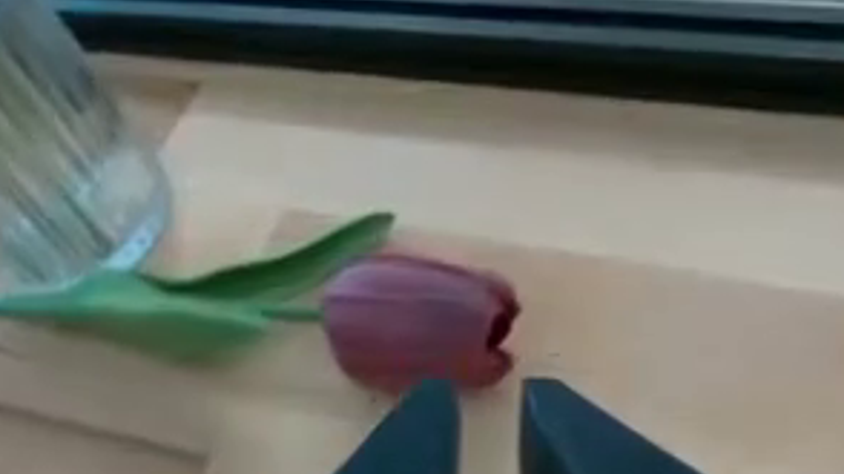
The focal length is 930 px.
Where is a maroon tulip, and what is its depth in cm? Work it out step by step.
Position in the image: (417, 314)
Opposite edges: (323, 315), (506, 336)
Size in pixels = √((506 - 323)² + (336 - 315)²) = 184 px
Actual size ≈ 4.1 cm
Depth = focal length · actual size / size in pixels = 930 · 4.1 / 184 = 20.7 cm
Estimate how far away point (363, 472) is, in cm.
7.8
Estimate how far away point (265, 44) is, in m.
0.30
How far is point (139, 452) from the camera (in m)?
0.23
